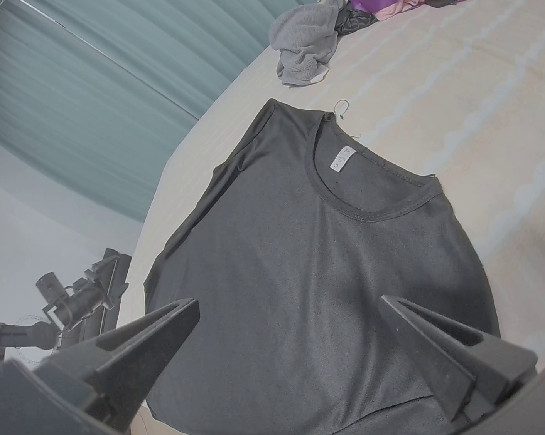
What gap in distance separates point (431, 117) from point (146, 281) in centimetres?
68.9

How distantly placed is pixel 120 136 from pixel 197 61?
0.99 meters

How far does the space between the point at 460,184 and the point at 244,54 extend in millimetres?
1605

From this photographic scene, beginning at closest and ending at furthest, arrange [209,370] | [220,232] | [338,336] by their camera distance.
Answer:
[338,336], [209,370], [220,232]

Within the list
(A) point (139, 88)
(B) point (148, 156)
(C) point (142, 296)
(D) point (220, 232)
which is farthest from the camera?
(B) point (148, 156)

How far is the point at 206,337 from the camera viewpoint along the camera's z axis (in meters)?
0.25

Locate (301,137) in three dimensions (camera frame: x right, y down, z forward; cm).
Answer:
(4.0, -11.4, 27.0)

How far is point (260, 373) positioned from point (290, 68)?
1.517 feet

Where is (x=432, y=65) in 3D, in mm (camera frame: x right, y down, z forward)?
(194, -183, 157)

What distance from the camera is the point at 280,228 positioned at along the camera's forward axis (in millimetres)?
231

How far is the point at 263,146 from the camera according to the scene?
1.083 feet

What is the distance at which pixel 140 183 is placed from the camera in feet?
6.39

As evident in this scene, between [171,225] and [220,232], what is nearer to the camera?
[220,232]

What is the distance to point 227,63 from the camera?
1207 mm

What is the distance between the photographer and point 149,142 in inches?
62.81

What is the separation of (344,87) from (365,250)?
0.832ft

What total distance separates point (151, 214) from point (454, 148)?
112.5cm

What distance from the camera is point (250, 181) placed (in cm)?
32.1

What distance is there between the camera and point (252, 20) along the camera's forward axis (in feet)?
3.25

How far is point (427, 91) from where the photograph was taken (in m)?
0.15

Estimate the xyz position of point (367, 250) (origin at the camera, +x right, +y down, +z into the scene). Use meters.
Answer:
(0.076, 0.027, 0.149)

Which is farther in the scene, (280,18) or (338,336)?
(280,18)
